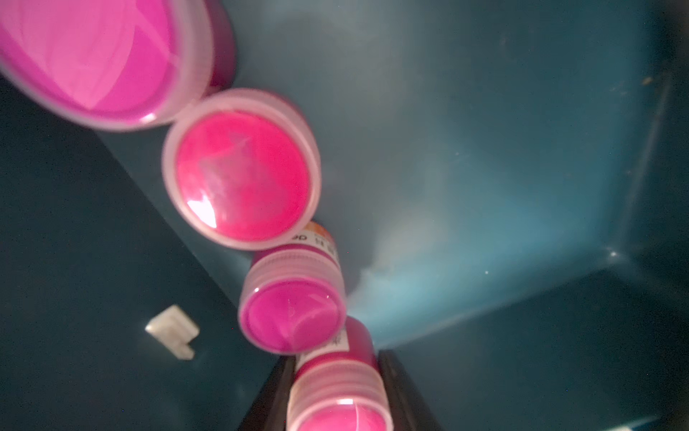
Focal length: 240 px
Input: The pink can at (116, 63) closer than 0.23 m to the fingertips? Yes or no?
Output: Yes
